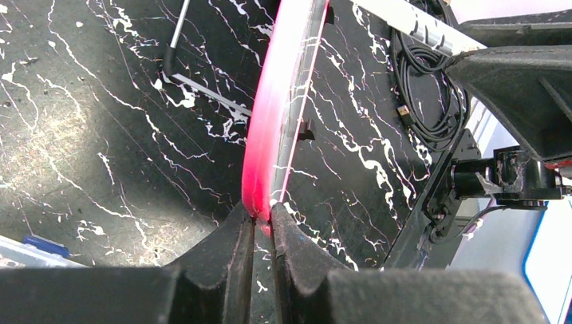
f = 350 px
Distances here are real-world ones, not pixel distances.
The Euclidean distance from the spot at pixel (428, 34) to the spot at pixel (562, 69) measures 0.054 metres.
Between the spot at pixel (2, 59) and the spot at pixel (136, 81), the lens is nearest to the spot at pixel (2, 59).
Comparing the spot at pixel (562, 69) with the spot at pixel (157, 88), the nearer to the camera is the spot at pixel (562, 69).
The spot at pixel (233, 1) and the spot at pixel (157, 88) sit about 0.128 metres from each other.
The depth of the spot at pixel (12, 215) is 0.222 metres.
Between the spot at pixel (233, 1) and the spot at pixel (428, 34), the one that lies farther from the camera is the spot at pixel (233, 1).
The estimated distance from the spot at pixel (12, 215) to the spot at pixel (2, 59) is 0.108 metres.
